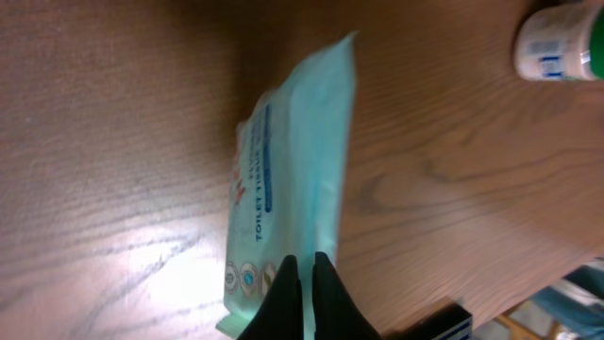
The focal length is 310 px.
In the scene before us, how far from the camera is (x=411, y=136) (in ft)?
0.919

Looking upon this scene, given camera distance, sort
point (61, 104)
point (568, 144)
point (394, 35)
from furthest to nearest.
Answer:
point (568, 144), point (394, 35), point (61, 104)

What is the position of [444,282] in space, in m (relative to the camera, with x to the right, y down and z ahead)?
(0.168, 0.132, 0.353)

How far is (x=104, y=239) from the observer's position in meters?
0.202

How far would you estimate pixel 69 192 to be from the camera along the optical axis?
7.37 inches

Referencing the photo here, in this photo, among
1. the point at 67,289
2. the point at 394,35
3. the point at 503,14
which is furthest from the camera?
the point at 503,14

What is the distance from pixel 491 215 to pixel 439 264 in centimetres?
8.7

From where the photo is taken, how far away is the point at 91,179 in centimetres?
19.0

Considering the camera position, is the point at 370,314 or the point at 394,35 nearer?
the point at 394,35

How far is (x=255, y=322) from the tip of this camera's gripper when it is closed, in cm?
3.7

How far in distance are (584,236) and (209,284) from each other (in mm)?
544

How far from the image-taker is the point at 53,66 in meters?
0.169

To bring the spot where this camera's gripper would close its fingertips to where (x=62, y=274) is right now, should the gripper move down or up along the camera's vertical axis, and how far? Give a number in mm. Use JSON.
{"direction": "down", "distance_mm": 34}

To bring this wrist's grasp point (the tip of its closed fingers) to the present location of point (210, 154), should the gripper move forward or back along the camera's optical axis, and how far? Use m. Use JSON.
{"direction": "forward", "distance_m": 0.120}

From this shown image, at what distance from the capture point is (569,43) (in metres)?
0.260

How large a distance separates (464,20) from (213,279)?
309mm

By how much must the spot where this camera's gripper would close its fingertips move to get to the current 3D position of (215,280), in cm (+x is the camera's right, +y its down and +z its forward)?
(-6.6, 5.3, 14.6)

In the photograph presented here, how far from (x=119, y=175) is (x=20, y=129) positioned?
0.180 ft

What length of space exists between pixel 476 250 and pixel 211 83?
348mm

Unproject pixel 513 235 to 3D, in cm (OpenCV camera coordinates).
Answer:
(27.2, 8.5, 38.5)

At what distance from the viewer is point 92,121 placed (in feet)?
0.599

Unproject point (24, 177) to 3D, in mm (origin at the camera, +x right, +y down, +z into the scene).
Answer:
(-160, 5, 176)

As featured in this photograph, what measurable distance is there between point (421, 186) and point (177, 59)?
0.241 metres

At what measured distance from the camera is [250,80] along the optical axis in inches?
8.37

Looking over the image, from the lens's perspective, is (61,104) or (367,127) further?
(367,127)

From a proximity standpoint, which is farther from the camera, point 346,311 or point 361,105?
point 361,105

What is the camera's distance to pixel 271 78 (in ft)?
0.716
